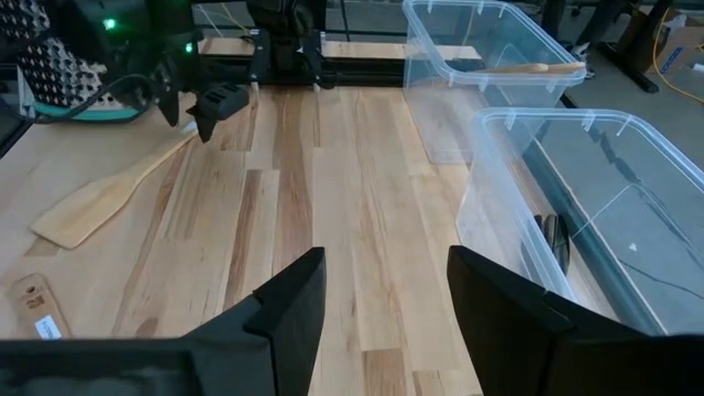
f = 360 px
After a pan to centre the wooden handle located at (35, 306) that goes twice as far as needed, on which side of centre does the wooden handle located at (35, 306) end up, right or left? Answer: right
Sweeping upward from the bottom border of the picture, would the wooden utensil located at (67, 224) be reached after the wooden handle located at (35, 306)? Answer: yes
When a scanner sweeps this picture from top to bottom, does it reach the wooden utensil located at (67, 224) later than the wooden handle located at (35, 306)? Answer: no
